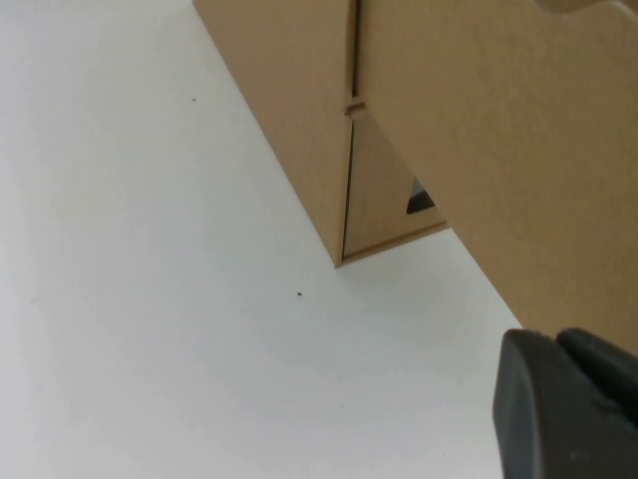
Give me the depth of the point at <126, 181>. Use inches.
18.7 inches, roughly.
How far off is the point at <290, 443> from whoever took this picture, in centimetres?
Somewhere near 35.5 centimetres.
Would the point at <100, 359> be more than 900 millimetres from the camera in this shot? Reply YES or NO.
NO.
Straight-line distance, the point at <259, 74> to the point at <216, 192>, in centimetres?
The distance is about 9.5 centimetres.
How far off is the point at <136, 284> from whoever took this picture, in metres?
It's roughly 0.420 metres from the lens.
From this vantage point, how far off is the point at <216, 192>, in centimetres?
That's 46.8 centimetres.
